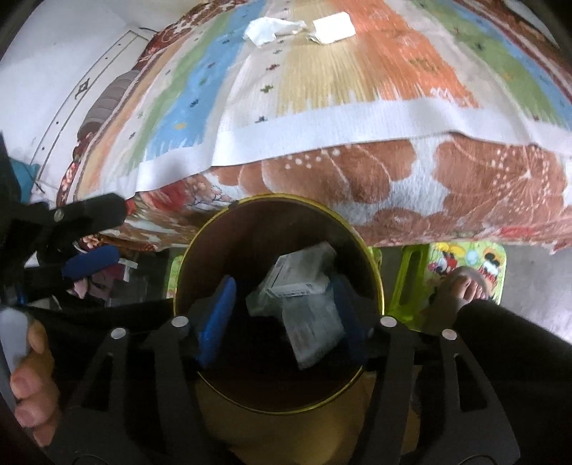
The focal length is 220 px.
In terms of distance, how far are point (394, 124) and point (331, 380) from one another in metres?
0.25

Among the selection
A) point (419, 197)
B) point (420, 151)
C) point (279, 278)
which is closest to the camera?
point (420, 151)

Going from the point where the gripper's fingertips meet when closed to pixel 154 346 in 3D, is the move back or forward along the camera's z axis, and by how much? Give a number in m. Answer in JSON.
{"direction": "back", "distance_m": 0.068}

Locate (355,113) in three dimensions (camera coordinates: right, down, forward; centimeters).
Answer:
(6.4, -10.0, 16.9)

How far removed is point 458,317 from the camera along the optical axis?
230mm

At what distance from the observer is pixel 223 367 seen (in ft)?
0.78

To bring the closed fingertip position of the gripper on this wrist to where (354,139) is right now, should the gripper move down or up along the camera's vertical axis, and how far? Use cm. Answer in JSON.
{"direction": "up", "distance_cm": 11.0}

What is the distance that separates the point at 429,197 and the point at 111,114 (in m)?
1.01

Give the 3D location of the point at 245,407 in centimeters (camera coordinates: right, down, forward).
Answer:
(-4.0, 19.3, 17.3)

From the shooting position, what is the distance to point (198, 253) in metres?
0.27

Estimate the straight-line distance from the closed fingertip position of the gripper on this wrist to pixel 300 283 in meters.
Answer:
0.17

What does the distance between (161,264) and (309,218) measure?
90.2 centimetres

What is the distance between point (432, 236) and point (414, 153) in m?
0.16

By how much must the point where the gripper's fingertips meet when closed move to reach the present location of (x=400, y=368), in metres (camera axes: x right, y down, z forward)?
(0.036, 0.008, -0.078)

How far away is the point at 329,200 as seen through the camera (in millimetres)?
222

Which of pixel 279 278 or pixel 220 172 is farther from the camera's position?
pixel 279 278

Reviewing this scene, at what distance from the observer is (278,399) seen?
18.2cm

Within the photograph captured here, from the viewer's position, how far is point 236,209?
0.25 m

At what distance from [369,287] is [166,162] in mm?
283

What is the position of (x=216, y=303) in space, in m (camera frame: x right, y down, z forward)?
(-0.032, 0.036, 0.096)

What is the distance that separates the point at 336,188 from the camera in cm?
20.4

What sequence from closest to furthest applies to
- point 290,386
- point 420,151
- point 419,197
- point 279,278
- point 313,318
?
point 420,151 → point 419,197 → point 290,386 → point 313,318 → point 279,278

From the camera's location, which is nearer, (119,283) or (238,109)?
(238,109)

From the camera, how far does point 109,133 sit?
45.7 centimetres

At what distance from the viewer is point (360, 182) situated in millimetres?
189

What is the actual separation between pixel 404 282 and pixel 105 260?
1.957ft

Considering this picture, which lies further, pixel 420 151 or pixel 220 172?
pixel 220 172
